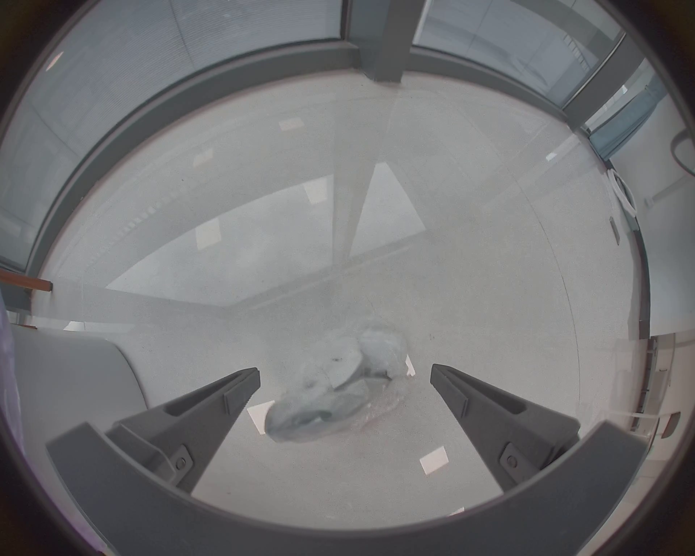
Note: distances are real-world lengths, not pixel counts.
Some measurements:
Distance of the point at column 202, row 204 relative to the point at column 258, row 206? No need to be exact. 81 mm.
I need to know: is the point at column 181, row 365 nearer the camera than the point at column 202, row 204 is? Yes.
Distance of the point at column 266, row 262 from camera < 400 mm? Yes.
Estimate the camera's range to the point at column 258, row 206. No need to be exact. 201 mm.
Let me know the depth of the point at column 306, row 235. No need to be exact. 203 mm.
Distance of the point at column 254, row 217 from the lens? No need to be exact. 198 mm.
